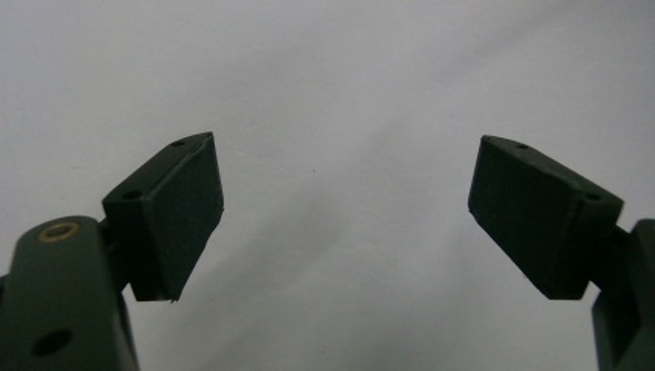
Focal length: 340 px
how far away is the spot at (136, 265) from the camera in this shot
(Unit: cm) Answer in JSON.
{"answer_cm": 7.3}
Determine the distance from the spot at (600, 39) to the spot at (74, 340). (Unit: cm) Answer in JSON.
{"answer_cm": 25.1}
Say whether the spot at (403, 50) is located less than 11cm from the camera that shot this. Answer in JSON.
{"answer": false}
